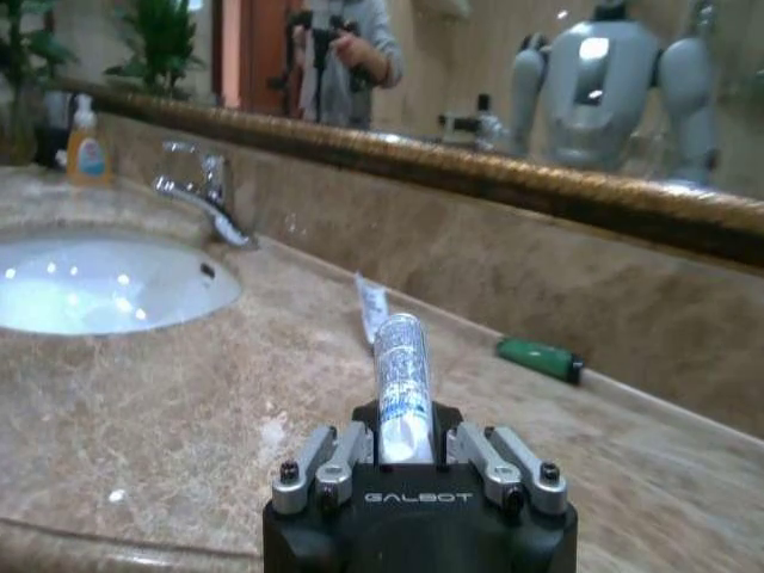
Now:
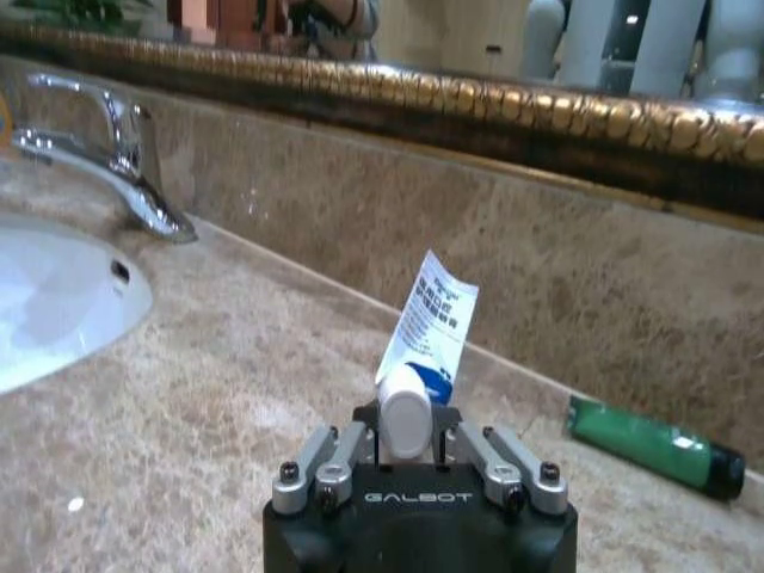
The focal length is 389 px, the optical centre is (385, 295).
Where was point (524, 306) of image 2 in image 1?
[476, 285]
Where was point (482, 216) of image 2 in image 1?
[451, 229]
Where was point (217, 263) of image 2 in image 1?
[277, 263]
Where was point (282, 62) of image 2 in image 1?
[322, 129]
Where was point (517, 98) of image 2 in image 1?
[468, 158]
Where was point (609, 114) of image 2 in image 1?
[516, 169]
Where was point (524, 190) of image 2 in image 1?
[475, 213]
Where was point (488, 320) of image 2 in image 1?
[455, 295]
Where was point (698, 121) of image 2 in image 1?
[561, 174]
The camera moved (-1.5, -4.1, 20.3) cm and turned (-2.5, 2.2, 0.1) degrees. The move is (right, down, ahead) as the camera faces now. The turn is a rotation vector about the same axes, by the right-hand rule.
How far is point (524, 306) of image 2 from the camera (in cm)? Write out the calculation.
Match in image 1: (476, 285)
Lens distortion: small
Without the rotation = (476, 285) rotated by (2.5, -2.2, -0.1) degrees = (461, 268)
Disparity in x = 461 − 524 = -63 px
Pixels from centre = 461 − 385 = 76 px
Depth = (focal length × move right − pixels from centre × move ahead) / disparity = (389 × (-1.5) − 76 × 20.3) / (-63) = (-583.5 − 1542.8) / (-63) = -2126.3 / (-63) = 33.8 cm
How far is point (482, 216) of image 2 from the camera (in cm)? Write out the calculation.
Match in image 1: (451, 229)
Lens distortion: small, but non-square pixels can throw off triangulation
Depth ≈ 34.5 cm
